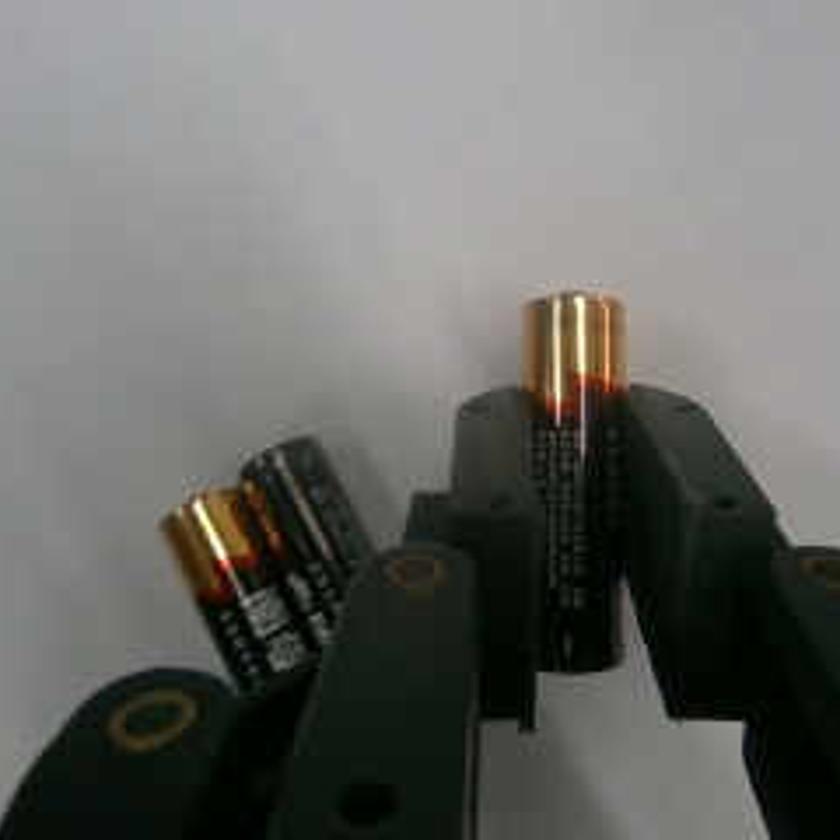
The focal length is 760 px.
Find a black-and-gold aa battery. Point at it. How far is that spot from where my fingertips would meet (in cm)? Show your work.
Where the fingertips would meet: at (562, 463), depth ~ 11.2 cm
Black-and-gold aa battery: at (572, 323), depth ~ 9.6 cm
Ahead = object depth - fingertip depth = 9.6 - 11.2 = -1.6 cm
Right of the fingertips ~ 0.0 cm
Down from the fingertips ~ -1.9 cm
Distance = sqrt(ahead**2 + right**2 + down**2) = sqrt((-1.6)**2 + 0.0**2 + (-1.9)**2) = 2.5 cm
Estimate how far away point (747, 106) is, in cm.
13.4
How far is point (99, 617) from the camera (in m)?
0.129
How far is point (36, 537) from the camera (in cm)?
13.1
